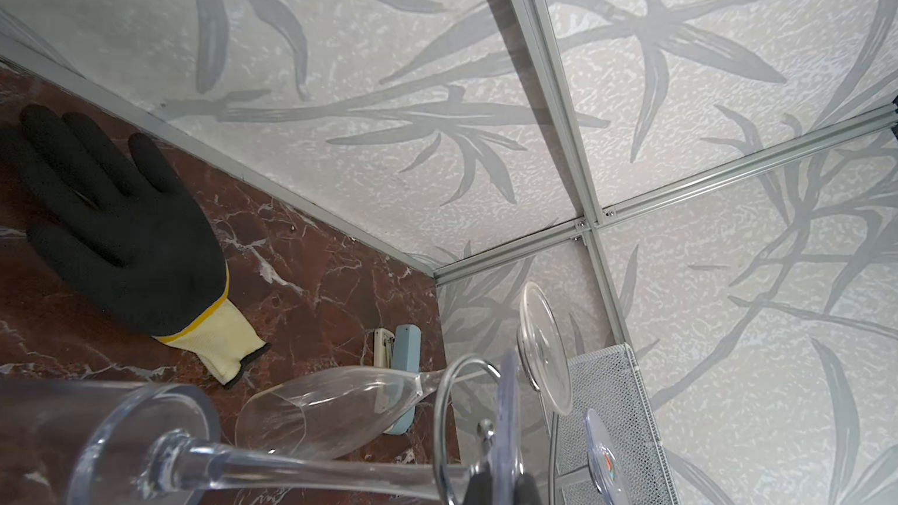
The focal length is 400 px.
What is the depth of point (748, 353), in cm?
73.3
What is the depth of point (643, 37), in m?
0.478
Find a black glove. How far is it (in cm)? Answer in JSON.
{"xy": [136, 252], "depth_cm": 31.7}
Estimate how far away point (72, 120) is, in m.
0.314
